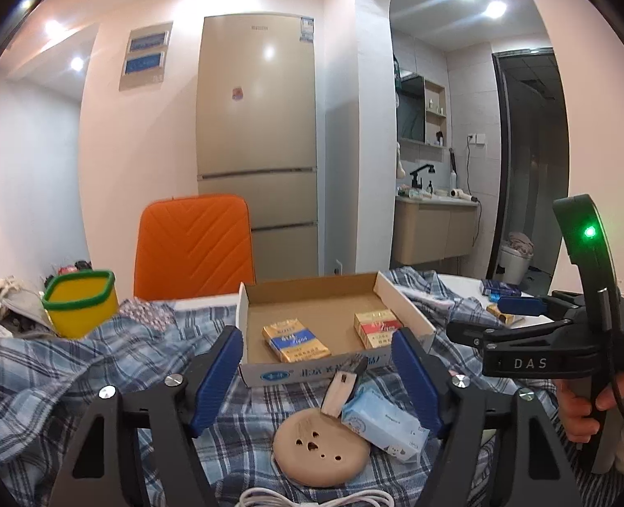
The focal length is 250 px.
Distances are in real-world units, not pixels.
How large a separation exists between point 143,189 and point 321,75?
137.6 cm

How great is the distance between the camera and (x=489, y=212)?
5.352 feet

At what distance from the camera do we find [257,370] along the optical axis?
238 millimetres

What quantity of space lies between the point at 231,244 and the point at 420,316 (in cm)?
46.3

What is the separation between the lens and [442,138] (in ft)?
5.860

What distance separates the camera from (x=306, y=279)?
0.421 metres

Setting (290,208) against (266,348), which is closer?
(266,348)

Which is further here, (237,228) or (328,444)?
(237,228)

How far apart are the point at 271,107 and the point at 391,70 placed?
763mm

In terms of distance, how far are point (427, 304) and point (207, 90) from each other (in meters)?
1.074

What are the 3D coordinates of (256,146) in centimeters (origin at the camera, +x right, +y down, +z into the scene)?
(-22.9, -44.3, 96.3)

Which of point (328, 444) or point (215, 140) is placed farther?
point (215, 140)

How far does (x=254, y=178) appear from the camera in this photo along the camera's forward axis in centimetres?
100.0

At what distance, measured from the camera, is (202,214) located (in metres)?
0.603

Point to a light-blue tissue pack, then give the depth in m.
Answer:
(383, 426), 0.162 m

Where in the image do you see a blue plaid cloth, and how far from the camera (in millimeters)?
[111,358], 187 millimeters

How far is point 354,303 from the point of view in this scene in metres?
0.419

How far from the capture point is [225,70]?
81.0 cm

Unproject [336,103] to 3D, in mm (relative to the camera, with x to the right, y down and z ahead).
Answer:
(146, -908, 1331)

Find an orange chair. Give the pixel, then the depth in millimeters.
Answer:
[193, 244], 606 millimeters
